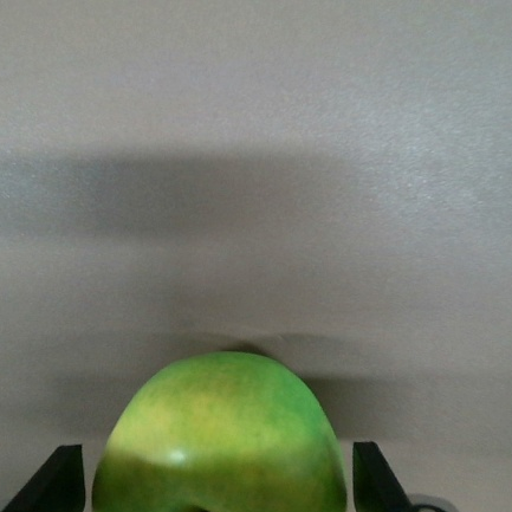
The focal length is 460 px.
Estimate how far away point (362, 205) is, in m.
0.165
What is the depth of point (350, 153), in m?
0.161
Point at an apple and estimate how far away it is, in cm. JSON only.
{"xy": [220, 467], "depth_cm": 12.1}
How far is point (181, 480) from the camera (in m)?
0.122
